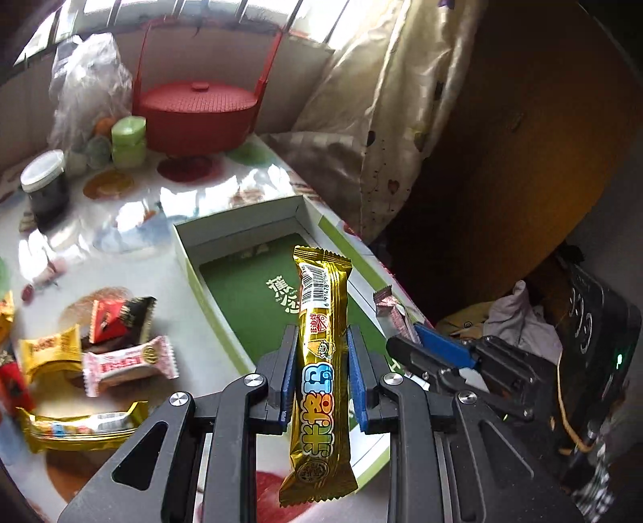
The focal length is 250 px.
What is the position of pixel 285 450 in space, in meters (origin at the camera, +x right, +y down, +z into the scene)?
(-0.025, 0.131, 0.144)

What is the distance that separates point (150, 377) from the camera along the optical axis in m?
0.136

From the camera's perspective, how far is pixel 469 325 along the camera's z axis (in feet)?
2.519

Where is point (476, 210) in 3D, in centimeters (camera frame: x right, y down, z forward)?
(54.3, -20.7, 71.1)

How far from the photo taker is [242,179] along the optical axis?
1.018 ft

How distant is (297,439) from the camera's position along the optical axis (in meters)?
0.083

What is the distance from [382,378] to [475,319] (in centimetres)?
89.9

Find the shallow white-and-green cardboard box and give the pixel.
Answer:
[240, 297]

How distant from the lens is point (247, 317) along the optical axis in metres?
0.195

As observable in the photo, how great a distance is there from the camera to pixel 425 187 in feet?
2.667

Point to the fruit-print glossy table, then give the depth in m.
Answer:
(133, 225), 0.202 m

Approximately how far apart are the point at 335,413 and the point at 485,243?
2.888 feet

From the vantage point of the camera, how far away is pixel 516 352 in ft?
0.456

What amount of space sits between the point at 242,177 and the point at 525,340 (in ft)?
3.400

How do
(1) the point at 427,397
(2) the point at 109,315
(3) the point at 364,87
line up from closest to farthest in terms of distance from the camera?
1. (1) the point at 427,397
2. (2) the point at 109,315
3. (3) the point at 364,87

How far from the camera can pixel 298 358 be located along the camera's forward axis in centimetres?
10.1

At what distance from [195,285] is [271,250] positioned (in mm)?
94

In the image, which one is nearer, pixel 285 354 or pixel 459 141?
pixel 285 354

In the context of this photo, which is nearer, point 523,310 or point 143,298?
point 143,298
